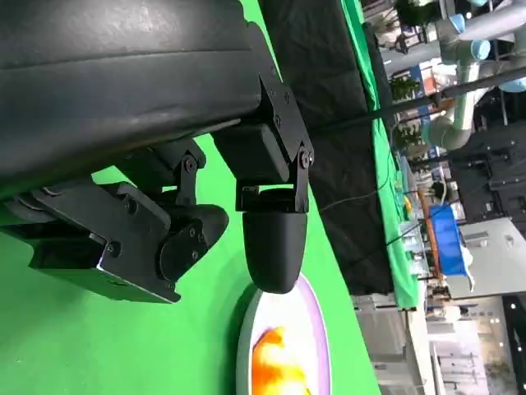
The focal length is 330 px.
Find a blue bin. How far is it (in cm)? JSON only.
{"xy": [442, 218], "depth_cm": 112.2}
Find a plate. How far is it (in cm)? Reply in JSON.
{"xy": [294, 310], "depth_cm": 38.2}
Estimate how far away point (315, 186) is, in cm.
103.4
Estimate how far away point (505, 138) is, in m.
2.241
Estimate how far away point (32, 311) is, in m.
0.146
